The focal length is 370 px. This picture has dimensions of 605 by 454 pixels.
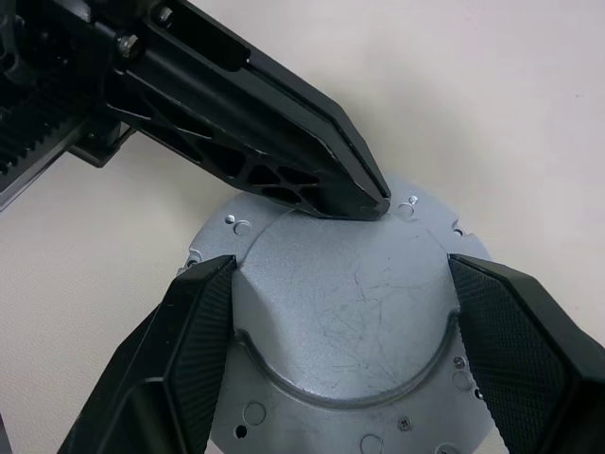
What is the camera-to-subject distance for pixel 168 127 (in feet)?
0.26

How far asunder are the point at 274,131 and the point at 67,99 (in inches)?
1.86

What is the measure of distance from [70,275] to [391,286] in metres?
0.11

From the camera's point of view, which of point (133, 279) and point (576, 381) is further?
point (133, 279)

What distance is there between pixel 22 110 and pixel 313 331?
79 mm

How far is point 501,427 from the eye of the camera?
7.2cm

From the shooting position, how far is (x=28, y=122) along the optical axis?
0.08 metres

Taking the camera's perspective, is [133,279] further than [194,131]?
Yes

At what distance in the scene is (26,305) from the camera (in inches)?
5.06

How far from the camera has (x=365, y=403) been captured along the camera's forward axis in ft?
0.27

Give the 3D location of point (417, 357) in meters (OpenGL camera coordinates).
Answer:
(0.028, -0.030, -0.085)

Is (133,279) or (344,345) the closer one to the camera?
(344,345)

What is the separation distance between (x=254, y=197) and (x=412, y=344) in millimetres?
58

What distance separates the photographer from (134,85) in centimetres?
7.5

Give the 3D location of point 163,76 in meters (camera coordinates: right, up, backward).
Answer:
(-0.027, 0.030, -0.074)

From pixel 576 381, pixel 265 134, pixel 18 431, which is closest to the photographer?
pixel 576 381

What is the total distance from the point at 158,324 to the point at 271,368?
0.03m

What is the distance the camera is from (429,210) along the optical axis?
109 mm

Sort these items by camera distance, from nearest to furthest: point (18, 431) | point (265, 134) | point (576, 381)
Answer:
1. point (576, 381)
2. point (265, 134)
3. point (18, 431)

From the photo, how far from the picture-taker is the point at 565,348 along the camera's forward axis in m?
0.06

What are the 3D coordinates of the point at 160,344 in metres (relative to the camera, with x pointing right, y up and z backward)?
(-0.022, -0.020, -0.061)

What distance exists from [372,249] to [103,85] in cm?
7.3

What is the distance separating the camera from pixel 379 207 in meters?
0.09
